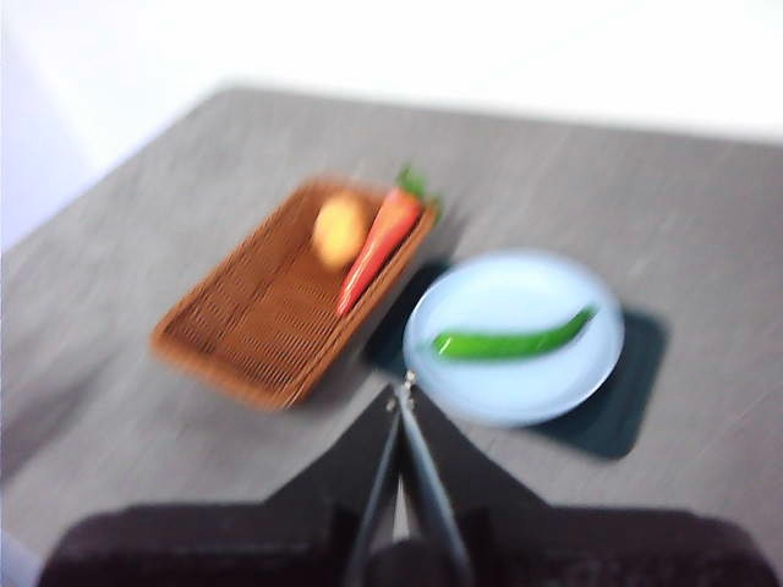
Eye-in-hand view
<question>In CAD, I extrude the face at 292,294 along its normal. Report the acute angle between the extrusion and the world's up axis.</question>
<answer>1 deg</answer>
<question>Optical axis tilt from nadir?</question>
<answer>43 deg</answer>
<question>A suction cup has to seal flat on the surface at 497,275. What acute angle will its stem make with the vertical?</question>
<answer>31 deg</answer>
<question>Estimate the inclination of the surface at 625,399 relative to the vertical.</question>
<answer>86 deg</answer>
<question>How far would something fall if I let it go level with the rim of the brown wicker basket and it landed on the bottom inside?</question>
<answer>5.6 centimeters</answer>
